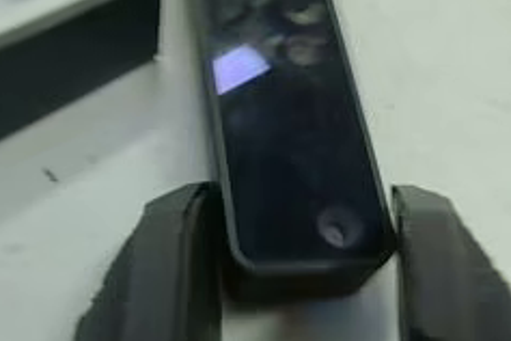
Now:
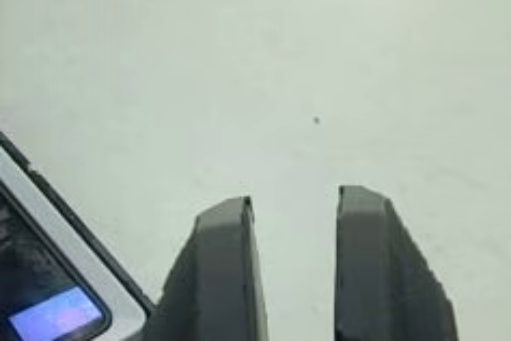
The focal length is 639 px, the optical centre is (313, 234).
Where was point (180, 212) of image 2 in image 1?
out of view
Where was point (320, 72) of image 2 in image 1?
out of view
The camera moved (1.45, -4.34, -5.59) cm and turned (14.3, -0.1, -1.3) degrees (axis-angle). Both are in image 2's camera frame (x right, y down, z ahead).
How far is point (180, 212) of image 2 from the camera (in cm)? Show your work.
In image 1: out of view, so can't triangulate
Depth by eye ≈ 23.7 cm
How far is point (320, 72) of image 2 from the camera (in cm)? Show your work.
In image 1: out of view, so can't triangulate
Depth by eye ≈ 31.9 cm
